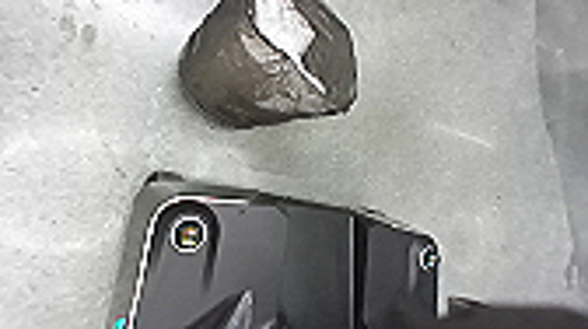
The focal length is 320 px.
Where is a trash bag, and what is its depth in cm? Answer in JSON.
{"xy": [232, 82], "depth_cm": 59.1}
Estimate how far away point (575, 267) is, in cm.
181.7
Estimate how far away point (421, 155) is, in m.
1.177
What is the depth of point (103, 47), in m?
0.689
